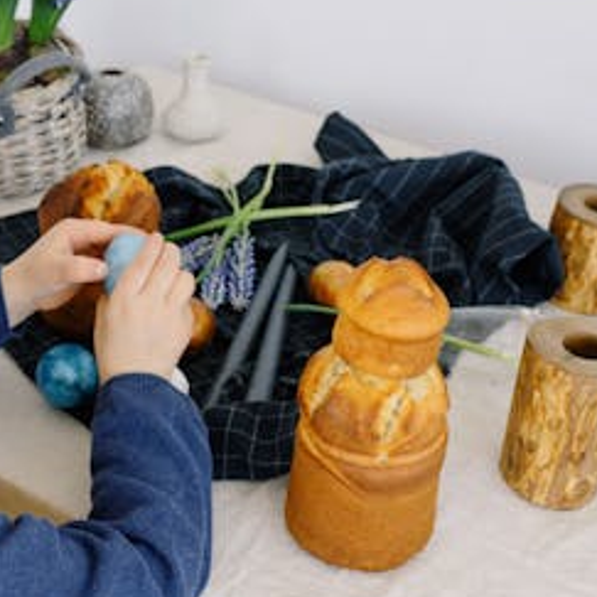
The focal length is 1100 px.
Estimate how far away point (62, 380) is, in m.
0.862
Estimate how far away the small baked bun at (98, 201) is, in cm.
96.4
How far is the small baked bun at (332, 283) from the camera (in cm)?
96.7
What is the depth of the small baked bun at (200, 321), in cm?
92.7
